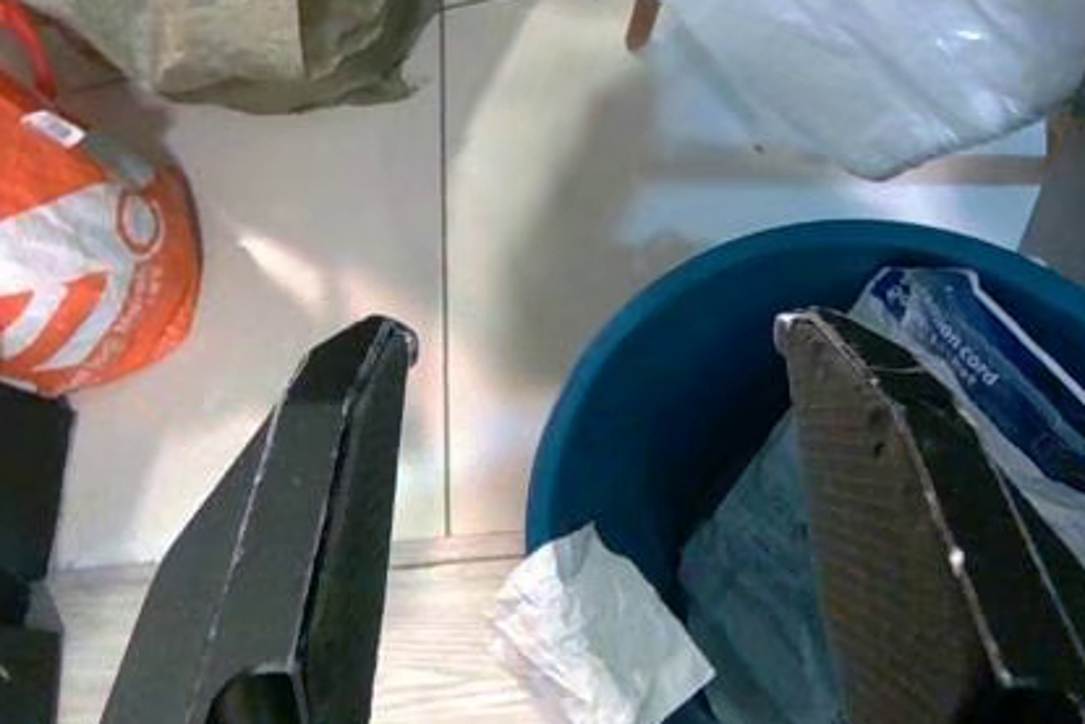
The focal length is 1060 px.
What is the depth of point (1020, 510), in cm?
7.7
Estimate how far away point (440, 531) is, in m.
0.815
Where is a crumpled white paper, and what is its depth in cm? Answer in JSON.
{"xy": [597, 644], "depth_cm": 49.5}
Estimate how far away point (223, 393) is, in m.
0.918
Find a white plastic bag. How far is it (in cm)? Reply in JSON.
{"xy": [884, 1], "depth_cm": 57.4}
